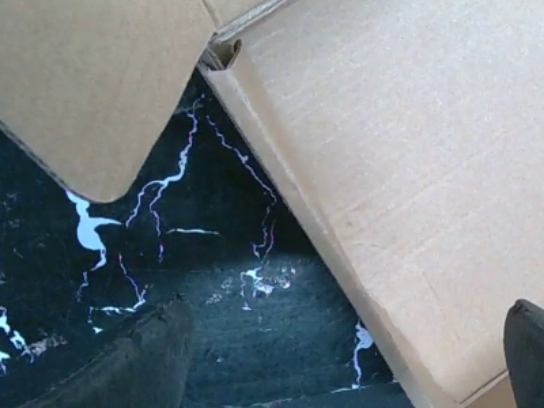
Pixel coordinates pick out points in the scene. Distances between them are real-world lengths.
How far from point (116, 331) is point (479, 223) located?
15.5cm

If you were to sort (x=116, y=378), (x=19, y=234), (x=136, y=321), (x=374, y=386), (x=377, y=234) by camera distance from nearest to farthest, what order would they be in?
(x=116, y=378) → (x=136, y=321) → (x=19, y=234) → (x=377, y=234) → (x=374, y=386)

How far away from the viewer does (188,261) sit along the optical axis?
0.207 meters

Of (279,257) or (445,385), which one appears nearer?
(279,257)

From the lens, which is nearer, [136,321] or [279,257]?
[136,321]

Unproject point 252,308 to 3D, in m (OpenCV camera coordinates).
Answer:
(-0.007, 0.038, 0.217)

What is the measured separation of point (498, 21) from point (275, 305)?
0.131 meters

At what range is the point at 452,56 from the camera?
205mm

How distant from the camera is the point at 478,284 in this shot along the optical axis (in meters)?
0.233

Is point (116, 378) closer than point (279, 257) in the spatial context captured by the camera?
Yes

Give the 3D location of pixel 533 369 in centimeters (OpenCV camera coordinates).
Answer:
(5.6, 3.5, 11.7)

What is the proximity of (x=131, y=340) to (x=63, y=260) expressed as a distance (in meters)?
0.094

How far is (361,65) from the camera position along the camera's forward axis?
0.655ft

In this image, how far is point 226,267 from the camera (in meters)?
0.210

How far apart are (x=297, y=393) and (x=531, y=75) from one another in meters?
0.153

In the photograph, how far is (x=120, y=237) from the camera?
7.90 inches

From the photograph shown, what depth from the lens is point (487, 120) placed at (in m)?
0.214

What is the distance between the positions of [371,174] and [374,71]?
0.036 meters

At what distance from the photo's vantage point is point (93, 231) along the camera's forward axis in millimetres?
198

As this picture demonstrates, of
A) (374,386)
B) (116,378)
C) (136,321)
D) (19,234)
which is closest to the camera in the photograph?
(116,378)

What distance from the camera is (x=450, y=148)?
0.214 metres

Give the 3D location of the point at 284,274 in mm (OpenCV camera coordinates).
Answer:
(5, 26, 215)

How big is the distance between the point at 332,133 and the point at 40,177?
9.3 centimetres
